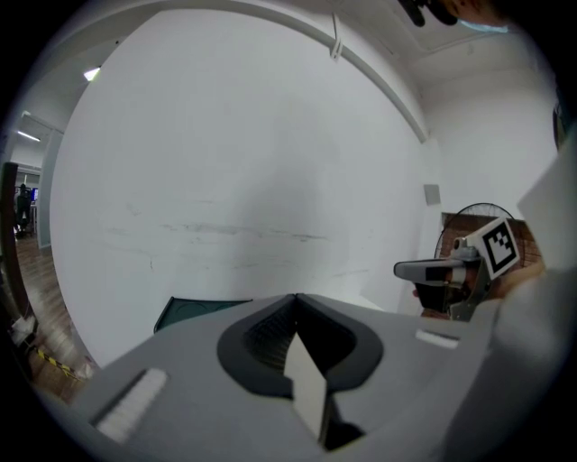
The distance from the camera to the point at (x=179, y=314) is 24.7 cm.
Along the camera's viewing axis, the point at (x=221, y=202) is 32.3 cm out.
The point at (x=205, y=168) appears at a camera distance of 29.4 cm.
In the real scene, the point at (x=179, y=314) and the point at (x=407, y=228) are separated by 129.1 cm, point to point.
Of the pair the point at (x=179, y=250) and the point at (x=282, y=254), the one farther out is the point at (x=282, y=254).
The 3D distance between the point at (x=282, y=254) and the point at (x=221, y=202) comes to 22.9 cm.
